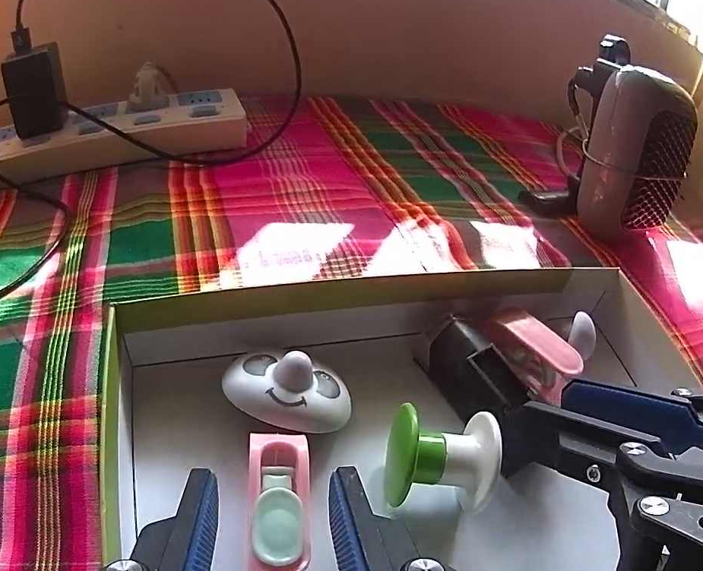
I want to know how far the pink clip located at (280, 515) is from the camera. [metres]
0.114 m

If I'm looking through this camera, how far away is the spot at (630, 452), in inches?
3.9 in

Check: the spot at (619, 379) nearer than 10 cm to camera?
no

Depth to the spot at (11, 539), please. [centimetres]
10.7 cm

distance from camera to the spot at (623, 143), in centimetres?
26.6 cm

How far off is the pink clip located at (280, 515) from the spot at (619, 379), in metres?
0.185 m

